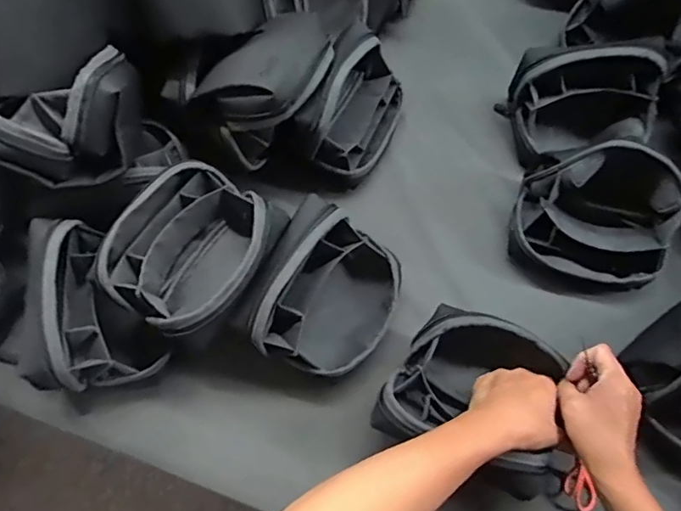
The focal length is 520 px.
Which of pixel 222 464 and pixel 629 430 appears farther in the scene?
pixel 222 464

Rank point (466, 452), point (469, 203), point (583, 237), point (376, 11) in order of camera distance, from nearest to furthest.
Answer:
point (466, 452) → point (583, 237) → point (469, 203) → point (376, 11)

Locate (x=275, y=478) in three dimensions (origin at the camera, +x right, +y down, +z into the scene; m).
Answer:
(-0.066, 0.226, 0.528)

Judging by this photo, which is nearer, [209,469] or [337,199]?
[209,469]

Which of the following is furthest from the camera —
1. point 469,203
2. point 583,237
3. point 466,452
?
point 469,203

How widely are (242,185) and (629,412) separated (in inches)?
18.93

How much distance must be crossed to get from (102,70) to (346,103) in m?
0.289

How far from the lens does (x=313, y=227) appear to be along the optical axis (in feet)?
1.735

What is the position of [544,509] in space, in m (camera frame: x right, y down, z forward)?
(0.206, 0.256, 0.522)

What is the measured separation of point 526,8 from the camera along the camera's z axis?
2.484 feet

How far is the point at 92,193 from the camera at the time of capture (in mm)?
604

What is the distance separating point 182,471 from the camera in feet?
1.784

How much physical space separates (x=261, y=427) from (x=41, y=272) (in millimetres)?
266

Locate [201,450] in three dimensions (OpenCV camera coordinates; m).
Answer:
(-0.145, 0.202, 0.543)

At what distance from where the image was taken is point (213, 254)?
21.70 inches

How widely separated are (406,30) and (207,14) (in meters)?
0.325

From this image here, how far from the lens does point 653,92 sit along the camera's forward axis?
23.37 inches

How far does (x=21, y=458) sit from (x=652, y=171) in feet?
5.152

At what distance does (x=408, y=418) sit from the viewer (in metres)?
0.466

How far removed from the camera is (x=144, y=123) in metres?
0.648

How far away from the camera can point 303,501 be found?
0.346 metres

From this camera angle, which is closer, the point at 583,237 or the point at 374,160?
the point at 583,237

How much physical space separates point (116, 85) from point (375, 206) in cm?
31.8
